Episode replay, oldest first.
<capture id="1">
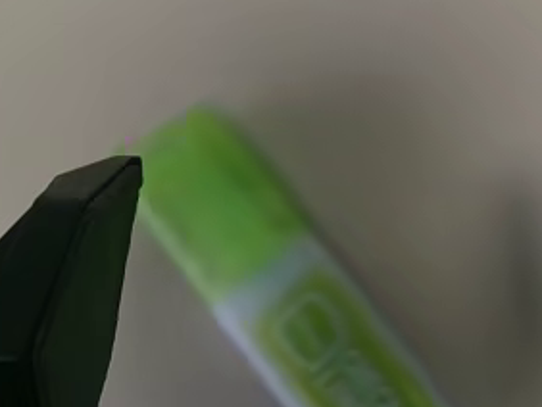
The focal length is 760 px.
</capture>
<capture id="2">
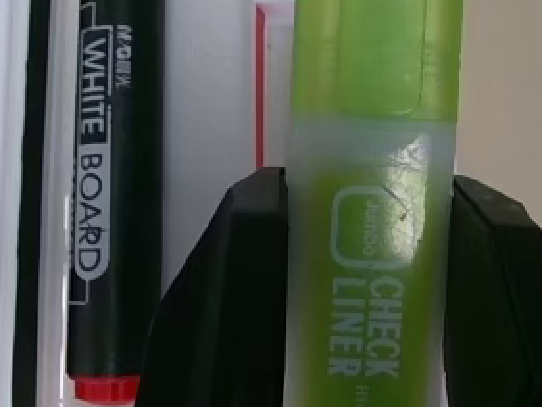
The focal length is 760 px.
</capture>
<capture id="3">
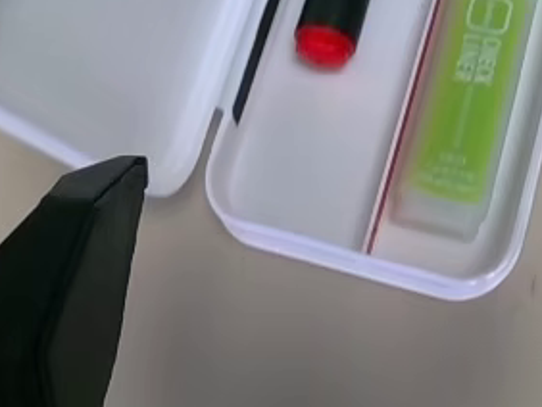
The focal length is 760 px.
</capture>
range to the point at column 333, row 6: 8 inches
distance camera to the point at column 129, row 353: 8 inches
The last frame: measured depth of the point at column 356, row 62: 9 inches
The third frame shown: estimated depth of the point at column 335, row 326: 8 inches
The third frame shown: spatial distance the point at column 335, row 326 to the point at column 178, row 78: 3 inches
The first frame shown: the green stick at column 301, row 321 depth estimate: 5 inches
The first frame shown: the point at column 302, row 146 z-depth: 6 inches
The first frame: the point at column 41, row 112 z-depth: 7 inches
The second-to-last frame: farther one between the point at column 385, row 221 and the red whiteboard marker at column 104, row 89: The red whiteboard marker at column 104, row 89
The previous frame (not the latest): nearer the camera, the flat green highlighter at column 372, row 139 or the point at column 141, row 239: The flat green highlighter at column 372, row 139
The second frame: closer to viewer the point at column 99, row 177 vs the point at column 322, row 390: The point at column 322, row 390
